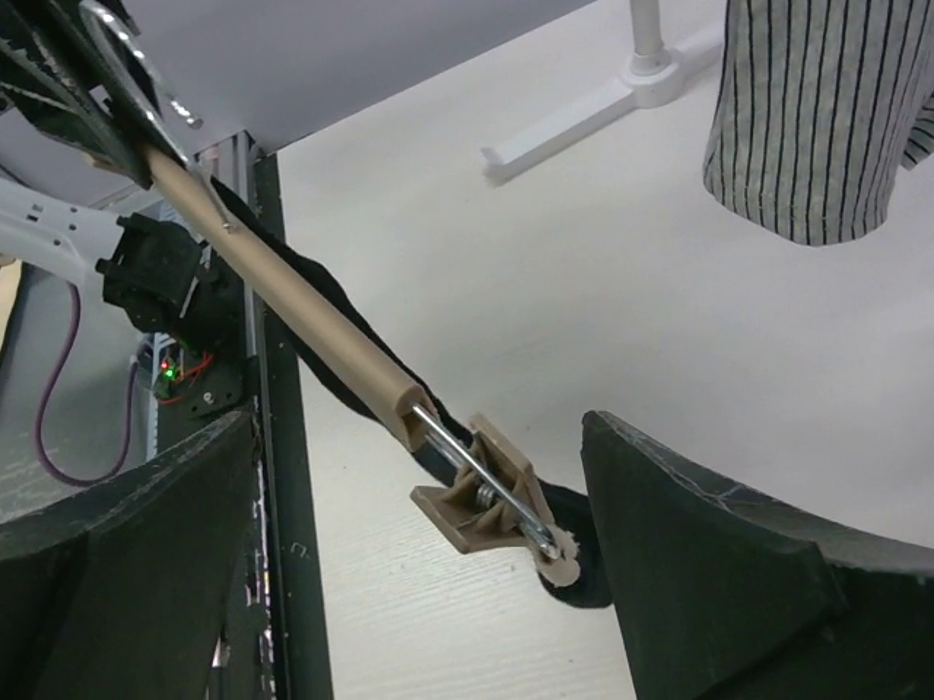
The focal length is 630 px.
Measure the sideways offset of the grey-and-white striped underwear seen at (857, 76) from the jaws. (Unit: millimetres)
Right by 153 mm.
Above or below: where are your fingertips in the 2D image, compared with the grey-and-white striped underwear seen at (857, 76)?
Below.
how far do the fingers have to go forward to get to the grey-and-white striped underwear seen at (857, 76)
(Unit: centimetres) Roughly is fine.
About 13 cm.
